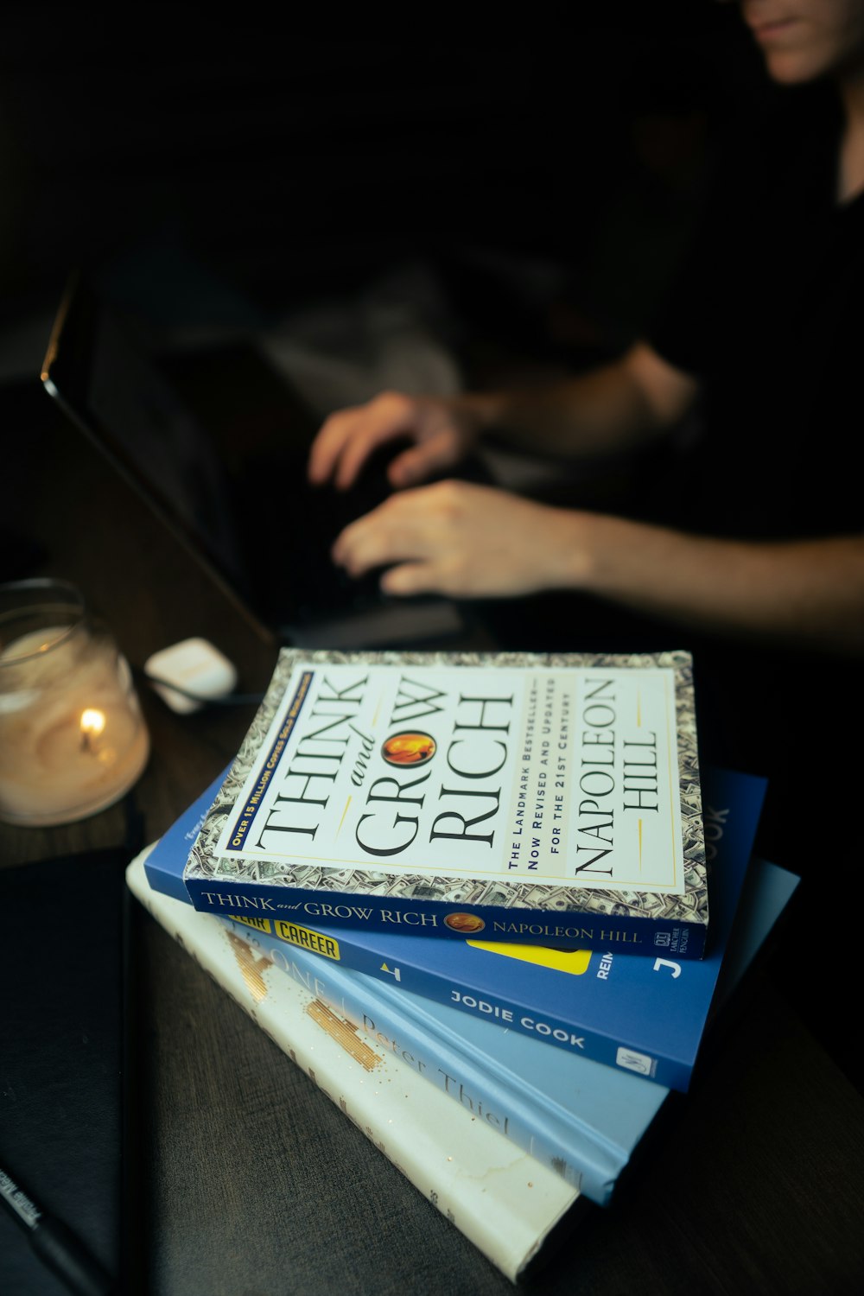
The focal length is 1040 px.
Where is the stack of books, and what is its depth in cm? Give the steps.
Position in the image: (479, 909)
Opposite edges: (262, 707), (666, 1095)
Size in the image = √((666 - 262)² + (1095 - 707)²) = 560 px
Real size ≈ 21.8 cm
Depth = focal length × real size / size in the image = 1040 × 21.8 / 560 = 40.5 cm
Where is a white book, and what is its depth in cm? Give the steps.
Position in the image: (384, 1095)
Opposite edges: (127, 870), (543, 1239)
Size in the image = √((543 - 127)² + (1239 - 870)²) = 556 px
Real size ≈ 21.2 cm
Depth = focal length × real size / size in the image = 1040 × 21.2 / 556 = 39.7 cm
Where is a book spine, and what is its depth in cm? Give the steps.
Position in the image: (436, 917)
Opposite edges: (188, 889), (701, 943)
Size in the image = √((701 - 188)² + (943 - 889)²) = 516 px
Real size ≈ 19.4 cm
Depth = focal length × real size / size in the image = 1040 × 19.4 / 516 = 39.1 cm
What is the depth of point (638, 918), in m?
0.372
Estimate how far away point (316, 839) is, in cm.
41.4
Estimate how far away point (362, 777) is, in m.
0.441
